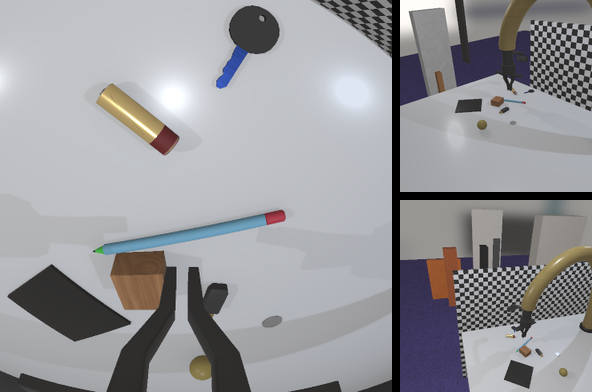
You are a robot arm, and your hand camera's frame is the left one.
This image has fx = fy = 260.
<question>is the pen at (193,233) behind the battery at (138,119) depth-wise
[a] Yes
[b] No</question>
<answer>a</answer>
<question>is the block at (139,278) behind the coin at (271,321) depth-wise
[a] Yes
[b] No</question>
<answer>b</answer>
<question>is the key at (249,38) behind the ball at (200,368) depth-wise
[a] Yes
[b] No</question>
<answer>b</answer>
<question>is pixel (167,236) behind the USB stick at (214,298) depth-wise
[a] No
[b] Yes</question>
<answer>a</answer>
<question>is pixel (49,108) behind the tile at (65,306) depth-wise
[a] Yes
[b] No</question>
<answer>b</answer>
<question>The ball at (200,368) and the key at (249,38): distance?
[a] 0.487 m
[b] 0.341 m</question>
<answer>b</answer>
